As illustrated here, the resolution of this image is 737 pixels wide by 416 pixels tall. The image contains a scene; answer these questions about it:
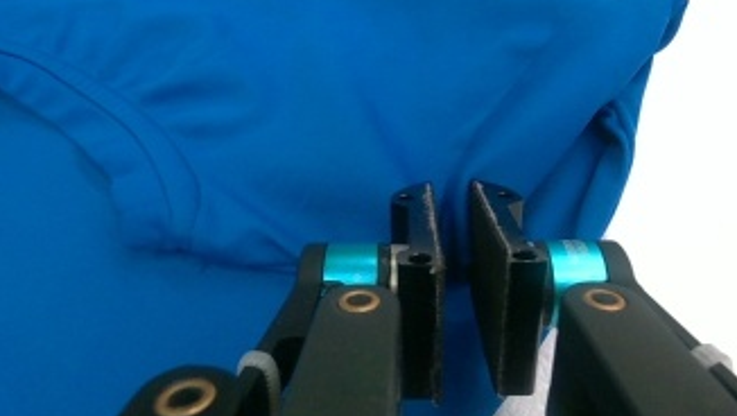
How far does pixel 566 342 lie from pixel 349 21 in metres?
0.141

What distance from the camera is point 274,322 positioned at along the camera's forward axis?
7.4 cm

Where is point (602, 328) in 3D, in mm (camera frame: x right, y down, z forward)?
(31, 16, 62)

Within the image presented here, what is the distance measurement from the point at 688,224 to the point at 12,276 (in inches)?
6.86

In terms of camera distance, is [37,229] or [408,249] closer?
[408,249]

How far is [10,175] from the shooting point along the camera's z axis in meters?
0.161

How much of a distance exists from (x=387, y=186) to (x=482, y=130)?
31 mm

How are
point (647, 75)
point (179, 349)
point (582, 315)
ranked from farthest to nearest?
point (647, 75) > point (179, 349) > point (582, 315)

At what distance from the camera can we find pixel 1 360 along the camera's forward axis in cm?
11.7

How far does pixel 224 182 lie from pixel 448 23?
0.291 ft

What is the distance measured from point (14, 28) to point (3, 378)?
0.481 ft

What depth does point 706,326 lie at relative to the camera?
0.105 meters

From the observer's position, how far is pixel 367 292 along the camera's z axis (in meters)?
0.072

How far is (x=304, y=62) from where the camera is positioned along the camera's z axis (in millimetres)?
169

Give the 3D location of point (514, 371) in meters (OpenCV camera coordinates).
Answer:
(0.025, 0.029, 0.083)

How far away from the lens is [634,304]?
2.63 inches

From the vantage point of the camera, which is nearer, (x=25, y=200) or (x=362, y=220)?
(x=362, y=220)

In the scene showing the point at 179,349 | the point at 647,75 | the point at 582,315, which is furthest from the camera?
the point at 647,75

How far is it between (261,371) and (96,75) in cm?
15.9

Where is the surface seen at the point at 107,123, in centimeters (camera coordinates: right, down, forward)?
(-8.4, -2.7, 16.6)

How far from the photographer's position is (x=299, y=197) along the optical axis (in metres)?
0.130

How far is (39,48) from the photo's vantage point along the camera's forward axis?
191 mm

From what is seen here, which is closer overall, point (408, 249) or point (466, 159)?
point (408, 249)
